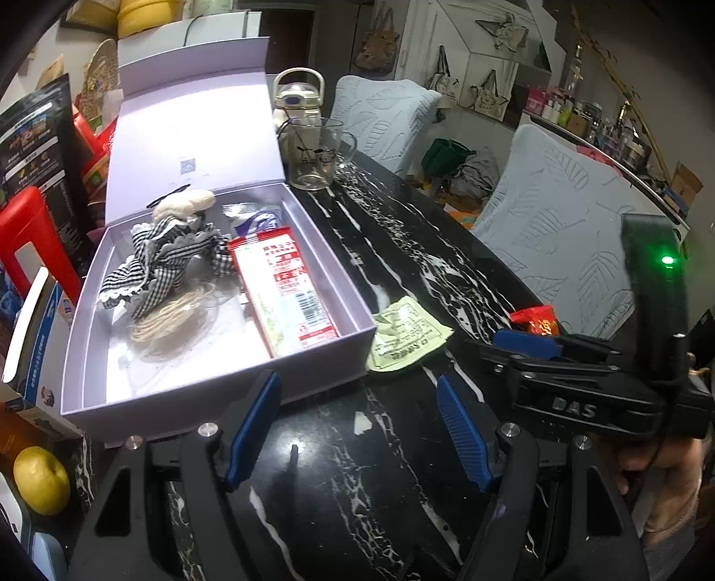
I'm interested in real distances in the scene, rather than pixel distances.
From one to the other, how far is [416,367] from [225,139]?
12.80 inches

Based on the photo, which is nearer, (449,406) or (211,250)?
(449,406)

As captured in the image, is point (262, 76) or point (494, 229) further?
point (494, 229)

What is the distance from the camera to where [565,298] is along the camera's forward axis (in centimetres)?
42.9

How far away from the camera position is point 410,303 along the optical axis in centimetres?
24.6

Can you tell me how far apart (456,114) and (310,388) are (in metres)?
2.422

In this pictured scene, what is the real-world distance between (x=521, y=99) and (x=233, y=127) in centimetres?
275.6

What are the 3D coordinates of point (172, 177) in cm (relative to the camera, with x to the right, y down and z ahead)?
(-20.6, -14.0, 23.4)

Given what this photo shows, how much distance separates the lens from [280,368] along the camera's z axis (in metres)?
0.145

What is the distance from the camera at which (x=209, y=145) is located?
25.1 centimetres

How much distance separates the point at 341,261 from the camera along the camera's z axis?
29.3cm

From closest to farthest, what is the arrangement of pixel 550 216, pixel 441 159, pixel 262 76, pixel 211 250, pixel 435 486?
pixel 435 486
pixel 211 250
pixel 262 76
pixel 550 216
pixel 441 159

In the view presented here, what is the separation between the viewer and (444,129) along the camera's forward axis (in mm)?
1838

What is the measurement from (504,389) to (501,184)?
20.05 inches

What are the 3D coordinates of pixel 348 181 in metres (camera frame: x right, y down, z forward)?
(-0.014, -0.211, 0.448)

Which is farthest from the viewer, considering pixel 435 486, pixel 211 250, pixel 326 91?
pixel 326 91

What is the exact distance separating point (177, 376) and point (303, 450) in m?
0.111

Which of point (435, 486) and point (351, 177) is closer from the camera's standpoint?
point (435, 486)

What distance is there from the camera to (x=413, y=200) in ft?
1.409

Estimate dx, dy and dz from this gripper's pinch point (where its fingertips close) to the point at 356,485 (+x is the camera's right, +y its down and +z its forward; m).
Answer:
(0.000, 0.082, 0.016)

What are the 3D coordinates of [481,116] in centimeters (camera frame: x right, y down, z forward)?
(101.4, -150.2, 167.9)

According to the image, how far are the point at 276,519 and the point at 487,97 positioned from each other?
8.978ft

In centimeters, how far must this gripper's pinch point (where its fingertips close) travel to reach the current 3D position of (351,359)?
4.5

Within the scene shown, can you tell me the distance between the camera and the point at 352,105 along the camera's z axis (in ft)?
2.171

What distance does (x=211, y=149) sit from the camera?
25.2 cm

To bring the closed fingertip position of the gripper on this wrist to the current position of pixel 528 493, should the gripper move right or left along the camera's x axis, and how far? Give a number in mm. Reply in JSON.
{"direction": "right", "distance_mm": 43}

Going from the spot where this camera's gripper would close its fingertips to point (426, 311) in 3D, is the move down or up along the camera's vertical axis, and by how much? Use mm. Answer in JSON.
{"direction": "up", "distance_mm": 26}
